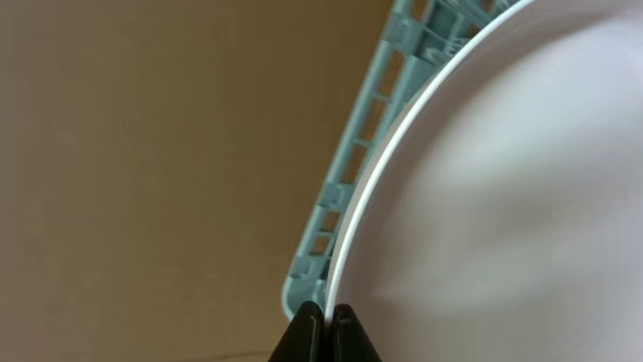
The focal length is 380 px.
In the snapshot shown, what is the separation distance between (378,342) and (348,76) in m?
0.425

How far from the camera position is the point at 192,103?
399 millimetres

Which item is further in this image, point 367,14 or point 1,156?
point 367,14

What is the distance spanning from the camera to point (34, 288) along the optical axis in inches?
13.90

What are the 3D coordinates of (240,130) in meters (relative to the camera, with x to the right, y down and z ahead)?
(-0.091, -0.057, 0.434)

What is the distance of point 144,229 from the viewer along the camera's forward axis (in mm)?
398

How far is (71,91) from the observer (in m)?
0.338

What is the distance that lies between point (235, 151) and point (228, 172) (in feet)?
0.084

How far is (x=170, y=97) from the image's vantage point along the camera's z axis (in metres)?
0.386

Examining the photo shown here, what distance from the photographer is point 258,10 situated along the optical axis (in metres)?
0.418

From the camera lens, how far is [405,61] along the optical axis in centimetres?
41.6

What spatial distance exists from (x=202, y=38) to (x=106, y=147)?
0.143m

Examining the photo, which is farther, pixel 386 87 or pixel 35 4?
pixel 386 87

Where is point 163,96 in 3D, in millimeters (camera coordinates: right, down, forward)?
(-157, -84, 382)

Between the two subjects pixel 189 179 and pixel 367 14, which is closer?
pixel 189 179

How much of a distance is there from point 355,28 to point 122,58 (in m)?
0.274

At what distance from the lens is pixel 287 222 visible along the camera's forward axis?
497mm
